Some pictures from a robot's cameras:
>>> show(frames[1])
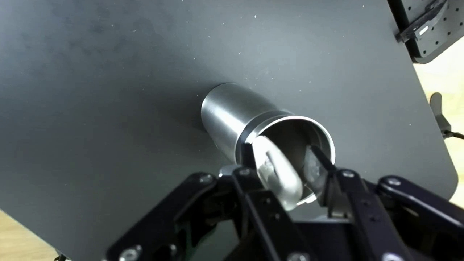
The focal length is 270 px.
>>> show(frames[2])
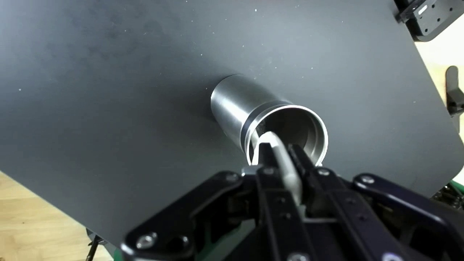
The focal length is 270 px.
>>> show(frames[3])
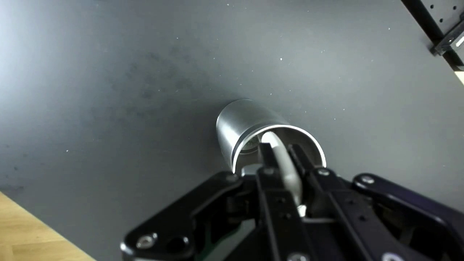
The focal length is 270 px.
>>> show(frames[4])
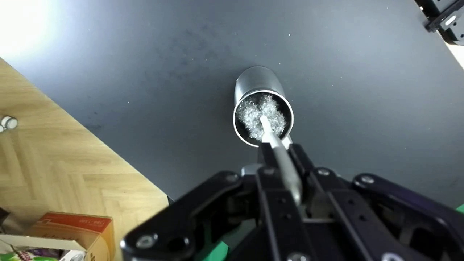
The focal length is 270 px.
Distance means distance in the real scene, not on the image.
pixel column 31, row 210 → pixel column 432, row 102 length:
85 in
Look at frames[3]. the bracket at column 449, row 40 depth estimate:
17 in
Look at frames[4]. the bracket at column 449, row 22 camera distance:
19 in
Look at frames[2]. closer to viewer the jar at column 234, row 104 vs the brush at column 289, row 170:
the brush
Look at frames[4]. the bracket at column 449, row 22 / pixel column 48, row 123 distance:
69 in
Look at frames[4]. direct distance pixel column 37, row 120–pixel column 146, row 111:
49 in
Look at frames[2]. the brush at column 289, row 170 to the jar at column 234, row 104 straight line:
8 in
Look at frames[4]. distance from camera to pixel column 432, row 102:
23 in
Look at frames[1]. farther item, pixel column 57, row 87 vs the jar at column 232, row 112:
pixel column 57, row 87
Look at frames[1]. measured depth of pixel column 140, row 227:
3 in
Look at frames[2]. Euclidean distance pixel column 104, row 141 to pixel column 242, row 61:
11 in
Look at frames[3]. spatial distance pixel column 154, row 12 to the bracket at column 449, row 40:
19 in
